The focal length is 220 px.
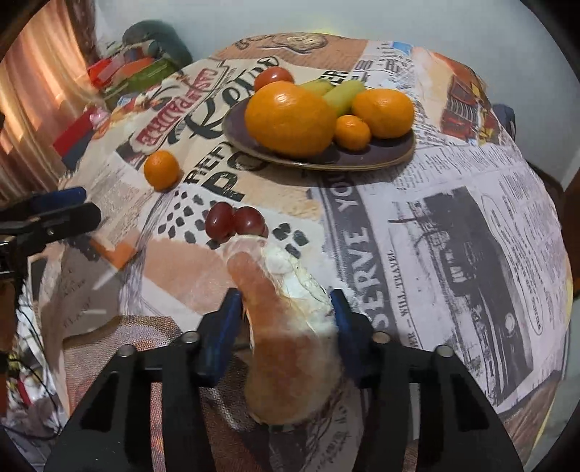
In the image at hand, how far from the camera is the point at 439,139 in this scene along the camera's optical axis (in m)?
0.178

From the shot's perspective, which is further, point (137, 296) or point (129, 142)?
point (129, 142)

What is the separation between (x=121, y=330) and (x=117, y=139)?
0.990ft

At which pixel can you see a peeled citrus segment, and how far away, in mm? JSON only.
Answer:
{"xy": [275, 291], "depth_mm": 97}

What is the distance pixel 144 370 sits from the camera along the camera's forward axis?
0.056m

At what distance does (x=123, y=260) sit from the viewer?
0.144 meters

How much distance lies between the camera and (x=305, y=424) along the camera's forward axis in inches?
3.33

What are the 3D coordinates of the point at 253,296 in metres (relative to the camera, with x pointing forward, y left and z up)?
(0.099, 0.013, -0.025)

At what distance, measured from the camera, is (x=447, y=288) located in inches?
4.41

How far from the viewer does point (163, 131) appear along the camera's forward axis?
0.849 feet

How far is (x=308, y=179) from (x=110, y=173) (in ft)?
0.771

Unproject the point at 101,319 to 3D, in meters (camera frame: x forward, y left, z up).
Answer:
(0.114, 0.131, -0.057)

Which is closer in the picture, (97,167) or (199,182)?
(199,182)

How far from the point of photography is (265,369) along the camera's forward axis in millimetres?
81

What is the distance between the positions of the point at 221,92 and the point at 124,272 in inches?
11.09

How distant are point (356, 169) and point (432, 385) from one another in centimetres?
13.3

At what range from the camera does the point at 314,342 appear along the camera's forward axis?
0.278ft

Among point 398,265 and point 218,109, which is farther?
point 218,109
